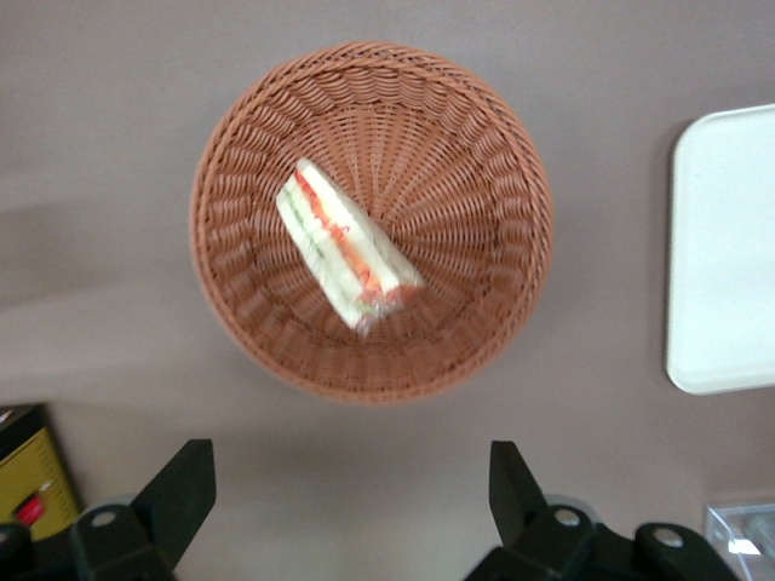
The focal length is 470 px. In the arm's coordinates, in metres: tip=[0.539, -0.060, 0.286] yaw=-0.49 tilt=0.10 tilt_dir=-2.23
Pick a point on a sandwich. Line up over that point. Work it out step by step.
Sandwich: pixel (345, 263)
Spot straight below the gripper: (375, 310)
Gap right in the picture: about -0.021 m
Gap up in the picture: about 0.029 m
Picture right, in the arm's axes = (cos(yaw), sin(yaw)) = (cos(-0.49), sin(-0.49)) = (0.882, -0.471)
Picture up, in the arm's axes = (-sin(yaw), cos(yaw)) = (0.471, 0.882)
Move = gap right * picture right + gap up * picture up = -0.021 * (0.882, -0.471) + 0.029 * (0.471, 0.882) = (-0.005, 0.035) m
Goal = tip + move = (0.539, -0.060) + (-0.005, 0.035) = (0.534, -0.025) m
Distance to move = sqrt((-0.005)^2 + 0.035^2) = 0.035 m
Lined up already (within 0.02 m)? 0.035 >= 0.02, so no
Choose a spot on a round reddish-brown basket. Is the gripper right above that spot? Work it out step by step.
Round reddish-brown basket: pixel (483, 182)
Spot straight below the gripper: (375, 310)
Gap right in the picture: about 0.092 m
Gap up in the picture: about 0.081 m
Picture right, in the arm's axes = (cos(yaw), sin(yaw)) = (cos(-0.49), sin(-0.49)) = (0.882, -0.471)
Picture up, in the arm's axes = (-sin(yaw), cos(yaw)) = (0.471, 0.882)
Move = gap right * picture right + gap up * picture up = 0.092 * (0.882, -0.471) + 0.081 * (0.471, 0.882) = (0.119, 0.028) m
Goal = tip + move = (0.539, -0.060) + (0.119, 0.028) = (0.658, -0.032) m
Distance to move = sqrt(0.119^2 + 0.028^2) = 0.122 m
Lined up (within 0.02 m)? 0.122 >= 0.02, so no
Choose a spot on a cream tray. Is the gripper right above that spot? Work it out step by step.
Cream tray: pixel (727, 243)
Spot straight below the gripper: (375, 310)
Gap right in the picture: about 0.320 m
Gap up in the picture: about 0.022 m
Picture right, in the arm's axes = (cos(yaw), sin(yaw)) = (cos(-0.49), sin(-0.49)) = (0.882, -0.471)
Picture up, in the arm's axes = (-sin(yaw), cos(yaw)) = (0.471, 0.882)
Move = gap right * picture right + gap up * picture up = 0.320 * (0.882, -0.471) + 0.022 * (0.471, 0.882) = (0.293, -0.131) m
Goal = tip + move = (0.539, -0.060) + (0.293, -0.131) = (0.832, -0.191) m
Distance to move = sqrt(0.293^2 + (-0.131)^2) = 0.321 m
Lined up (within 0.02 m)? 0.321 >= 0.02, so no
